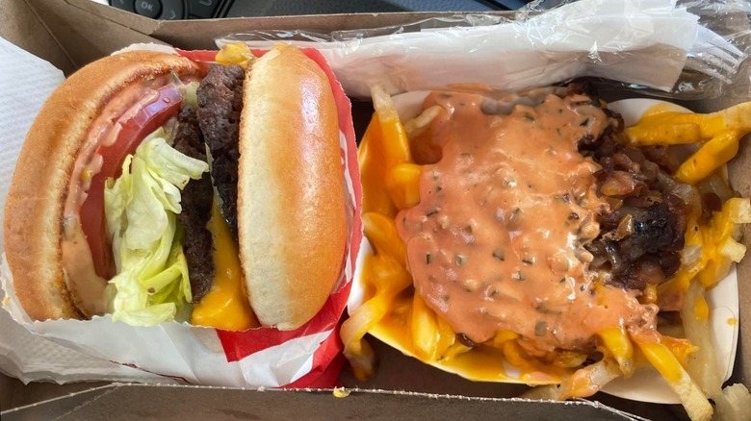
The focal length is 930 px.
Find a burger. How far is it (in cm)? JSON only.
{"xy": [183, 192], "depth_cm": 31.3}
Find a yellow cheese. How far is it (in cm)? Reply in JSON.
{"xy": [224, 284], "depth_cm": 31.1}
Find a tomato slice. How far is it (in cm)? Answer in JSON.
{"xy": [114, 169], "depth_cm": 30.5}
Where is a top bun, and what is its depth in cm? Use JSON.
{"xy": [290, 188], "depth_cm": 29.0}
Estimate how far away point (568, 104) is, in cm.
36.6
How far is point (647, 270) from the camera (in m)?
0.35
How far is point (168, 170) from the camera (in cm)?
30.2
